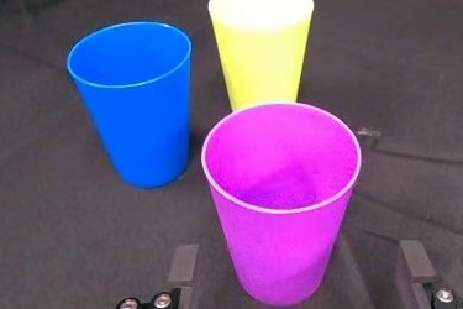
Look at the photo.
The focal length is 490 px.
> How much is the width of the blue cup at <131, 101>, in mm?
54 mm
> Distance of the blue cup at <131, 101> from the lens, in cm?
23.7 cm
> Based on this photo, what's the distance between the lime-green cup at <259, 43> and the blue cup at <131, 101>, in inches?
3.2 in
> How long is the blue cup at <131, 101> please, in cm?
9.4 cm
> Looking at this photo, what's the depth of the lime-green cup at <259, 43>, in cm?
27.6 cm
